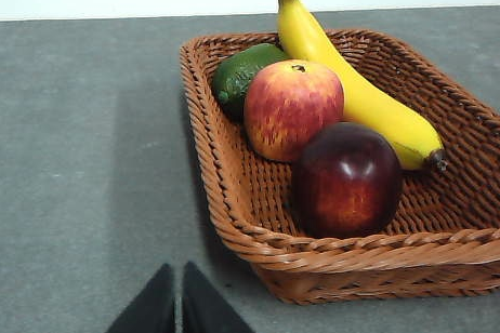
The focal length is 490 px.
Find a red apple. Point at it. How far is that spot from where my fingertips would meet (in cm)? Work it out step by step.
Where the fingertips would meet: at (183, 277), depth ≈ 12.3 cm
Red apple: at (294, 98), depth ≈ 32.4 cm
Forward = object depth − fingertip depth = 32.4 − 12.3 = 20.1 cm
Right of the fingertips ≈ 7.5 cm
Down from the fingertips ≈ -7.0 cm
Distance = √(forward² + right² + down²) = √(20.1² + 7.5² + (-7.0)²) = 22.6 cm
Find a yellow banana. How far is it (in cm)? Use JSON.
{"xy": [412, 136], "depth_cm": 32.4}
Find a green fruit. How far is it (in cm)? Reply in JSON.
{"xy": [232, 78], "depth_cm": 39.3}
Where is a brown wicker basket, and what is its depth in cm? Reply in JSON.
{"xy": [448, 244], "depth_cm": 21.4}
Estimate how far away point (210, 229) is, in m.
0.314
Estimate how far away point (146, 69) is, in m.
0.540
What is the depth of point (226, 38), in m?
0.444
